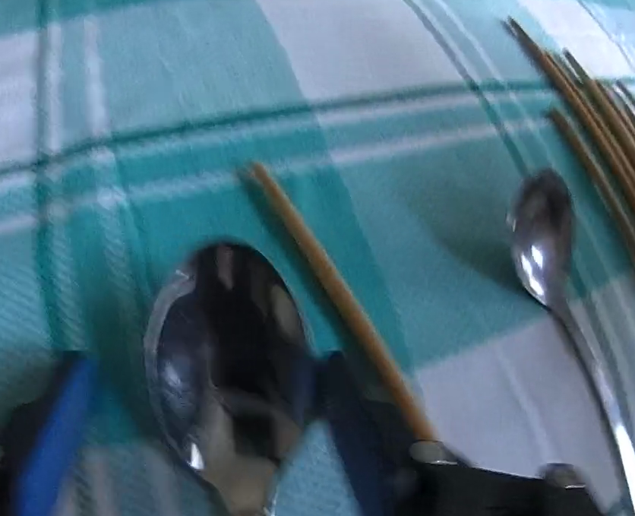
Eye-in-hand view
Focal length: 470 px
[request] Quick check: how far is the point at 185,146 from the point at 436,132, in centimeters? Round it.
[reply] approx. 9 centimeters
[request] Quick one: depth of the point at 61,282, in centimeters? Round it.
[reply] approx. 12 centimeters
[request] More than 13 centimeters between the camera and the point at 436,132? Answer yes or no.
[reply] yes
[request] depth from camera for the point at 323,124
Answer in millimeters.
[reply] approx. 162 millimeters
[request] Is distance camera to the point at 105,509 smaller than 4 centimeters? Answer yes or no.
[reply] no
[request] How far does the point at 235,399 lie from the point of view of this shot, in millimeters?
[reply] approx. 100 millimeters
